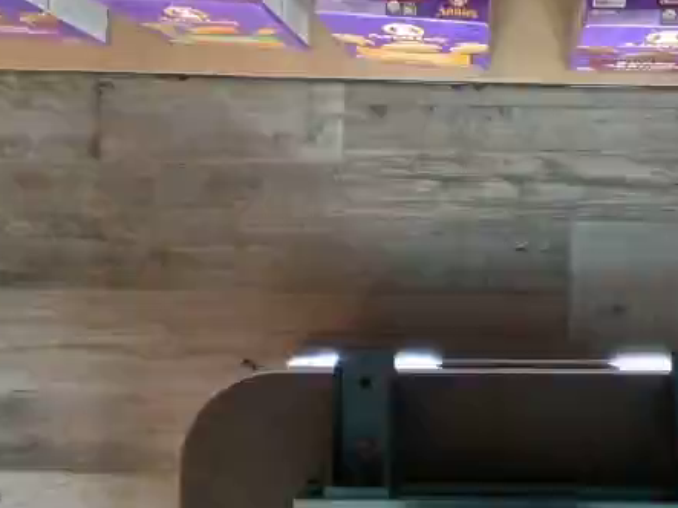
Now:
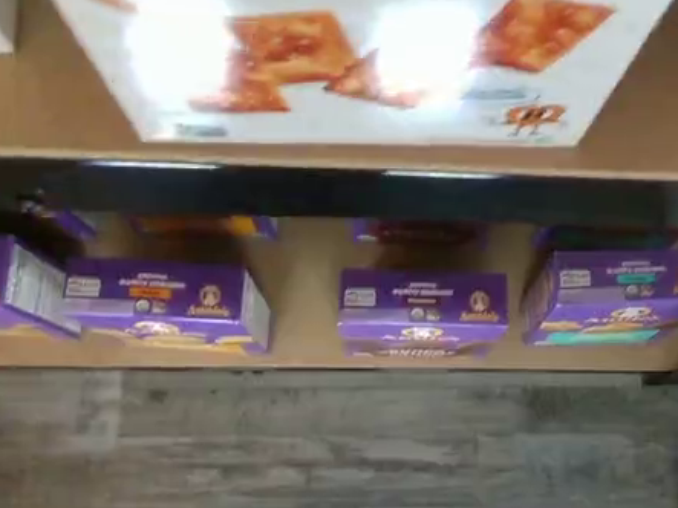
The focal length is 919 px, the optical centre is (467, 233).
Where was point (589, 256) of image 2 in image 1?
out of view
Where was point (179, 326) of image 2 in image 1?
[425, 29]
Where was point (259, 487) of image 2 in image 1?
[477, 198]
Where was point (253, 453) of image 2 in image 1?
[470, 167]
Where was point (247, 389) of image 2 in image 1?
[462, 105]
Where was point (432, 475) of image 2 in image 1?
[644, 192]
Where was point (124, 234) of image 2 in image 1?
out of view
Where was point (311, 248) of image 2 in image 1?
out of view
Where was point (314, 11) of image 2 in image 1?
out of view
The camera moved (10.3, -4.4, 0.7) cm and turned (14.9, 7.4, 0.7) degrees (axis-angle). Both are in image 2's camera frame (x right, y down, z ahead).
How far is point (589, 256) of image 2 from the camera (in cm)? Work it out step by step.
Same point in image 1: out of view, so can't triangulate
Depth ≈ 78.2 cm
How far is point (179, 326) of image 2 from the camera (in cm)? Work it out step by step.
Same point in image 1: (425, 29)
Lens distortion: small
Without the rotation = (425, 29) rotated by (-14.9, -7.4, -0.7) degrees = (305, 272)
Parallax in x = 305 - 179 = 126 px
Pixels from centre = 305 - 467 = -162 px
Depth = (focal length · move right - pixels from centre · move ahead) / parallax = (919 · 10.3 - (-162) · 0.7) / 126 = (9465.7 - (-113.4)) / 126 = 9579.1 / 126 = 76.0 cm
